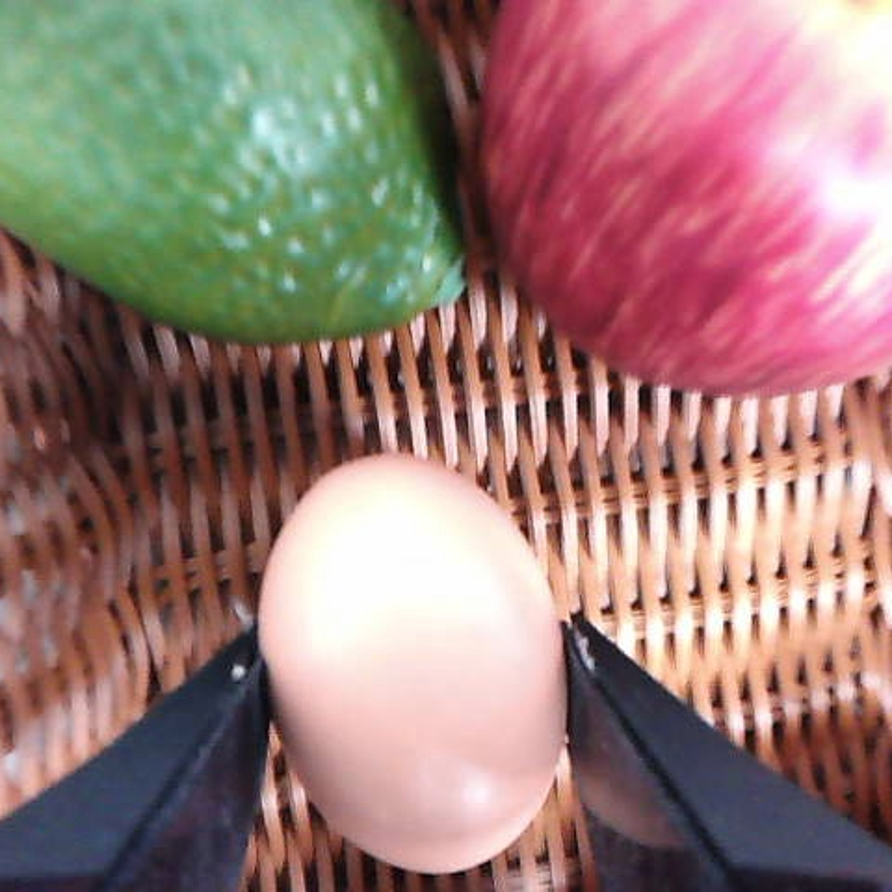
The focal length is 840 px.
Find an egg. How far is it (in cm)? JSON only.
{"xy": [411, 632], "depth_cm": 10.5}
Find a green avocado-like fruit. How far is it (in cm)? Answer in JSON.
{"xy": [235, 162], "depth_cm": 9.2}
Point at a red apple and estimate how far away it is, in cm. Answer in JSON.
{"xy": [742, 190], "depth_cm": 7.6}
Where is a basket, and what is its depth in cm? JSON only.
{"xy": [56, 482], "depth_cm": 13.4}
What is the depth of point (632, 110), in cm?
7.8
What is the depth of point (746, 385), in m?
0.102
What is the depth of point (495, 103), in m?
0.093
